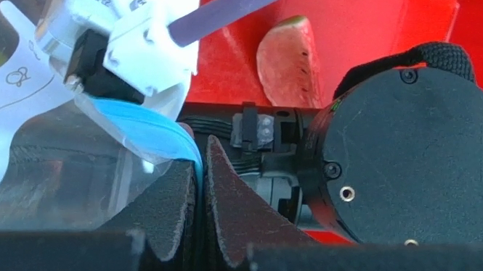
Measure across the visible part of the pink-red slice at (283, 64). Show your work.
Real size ~ 5.0 cm
Edge pixels: (257, 67), (314, 61)
Apparent size = sqrt((314 - 257)**2 + (67 - 61)**2) = 57 px
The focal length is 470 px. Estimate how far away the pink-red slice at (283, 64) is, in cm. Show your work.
Distance from the camera = focal length * real size / apparent size = 470 * 5.0 / 57 = 41.2 cm
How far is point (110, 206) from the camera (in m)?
0.159
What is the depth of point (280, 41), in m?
0.397
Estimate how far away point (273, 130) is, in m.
0.205
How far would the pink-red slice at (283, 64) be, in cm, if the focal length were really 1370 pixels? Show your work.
Distance from the camera = focal length * real size / apparent size = 1370 * 5.0 / 57 = 120.2 cm
